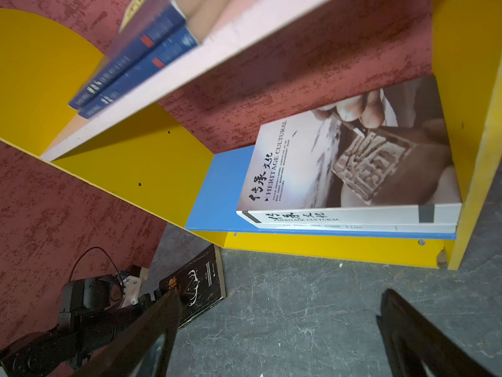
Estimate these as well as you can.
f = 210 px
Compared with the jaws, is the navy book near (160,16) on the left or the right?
Left

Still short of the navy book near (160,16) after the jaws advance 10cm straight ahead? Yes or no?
No

